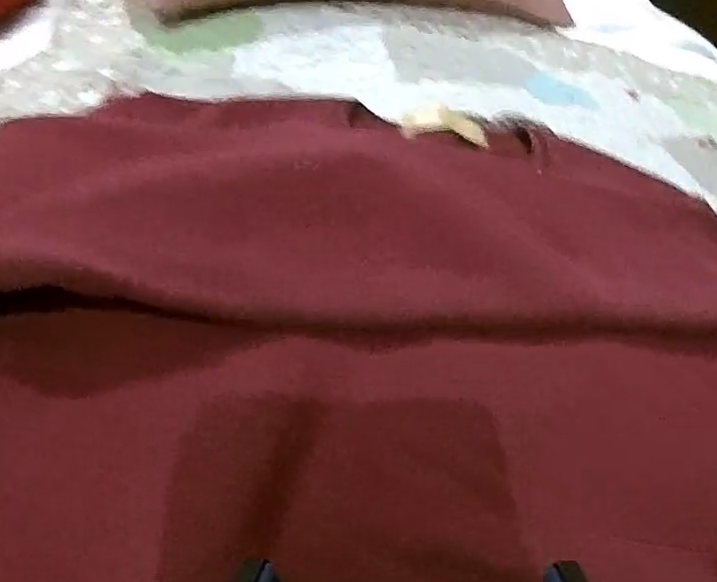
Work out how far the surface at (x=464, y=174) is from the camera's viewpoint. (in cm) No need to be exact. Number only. 27
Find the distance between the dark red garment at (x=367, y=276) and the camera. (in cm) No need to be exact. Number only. 21
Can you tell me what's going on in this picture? A maroon garment is spread out on a pale, multicoloured patterned surface, with a shadow falling across its lower part.
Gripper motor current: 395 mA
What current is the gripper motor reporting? The gripper motor is reporting 395 mA.
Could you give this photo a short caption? Clothing laid out on patterned fabric
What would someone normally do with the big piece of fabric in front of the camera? It looks like a garment, so someone would normally wear it.
